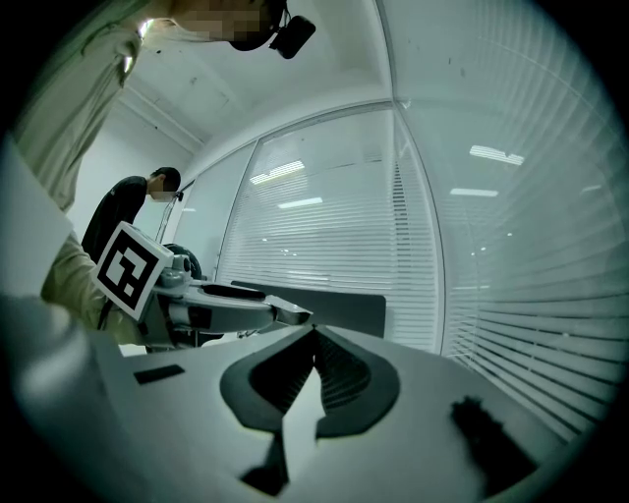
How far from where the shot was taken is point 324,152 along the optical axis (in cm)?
80.5

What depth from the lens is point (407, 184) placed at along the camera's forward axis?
588 mm

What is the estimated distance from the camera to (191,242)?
3.708ft

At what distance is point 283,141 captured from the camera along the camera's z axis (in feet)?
3.234

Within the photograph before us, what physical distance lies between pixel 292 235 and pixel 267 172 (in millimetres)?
556

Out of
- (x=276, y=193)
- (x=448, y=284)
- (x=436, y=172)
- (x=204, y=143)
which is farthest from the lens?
(x=204, y=143)

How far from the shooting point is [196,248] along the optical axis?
3.504 ft

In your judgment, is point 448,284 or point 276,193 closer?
point 448,284

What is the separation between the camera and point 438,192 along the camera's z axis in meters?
0.507

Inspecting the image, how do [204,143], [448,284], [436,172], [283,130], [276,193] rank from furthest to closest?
[204,143], [283,130], [276,193], [436,172], [448,284]

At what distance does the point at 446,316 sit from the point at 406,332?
0.523 feet

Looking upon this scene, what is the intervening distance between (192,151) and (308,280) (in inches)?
123.01

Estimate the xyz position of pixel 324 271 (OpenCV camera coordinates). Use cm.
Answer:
(4.1, 9.3, 63.0)

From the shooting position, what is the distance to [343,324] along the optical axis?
1.676 feet

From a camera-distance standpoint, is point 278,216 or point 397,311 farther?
point 278,216

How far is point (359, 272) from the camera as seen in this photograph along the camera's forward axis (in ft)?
1.899

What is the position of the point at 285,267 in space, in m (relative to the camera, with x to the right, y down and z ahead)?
(-0.144, 0.086, 0.703)

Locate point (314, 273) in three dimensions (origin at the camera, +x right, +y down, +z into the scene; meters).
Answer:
(-0.006, 0.104, 0.646)

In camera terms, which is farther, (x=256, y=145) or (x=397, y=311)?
(x=256, y=145)

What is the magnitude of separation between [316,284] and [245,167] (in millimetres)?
1087

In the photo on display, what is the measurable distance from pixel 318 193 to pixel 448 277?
27.07 inches

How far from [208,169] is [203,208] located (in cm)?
65.3

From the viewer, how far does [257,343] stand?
75 mm
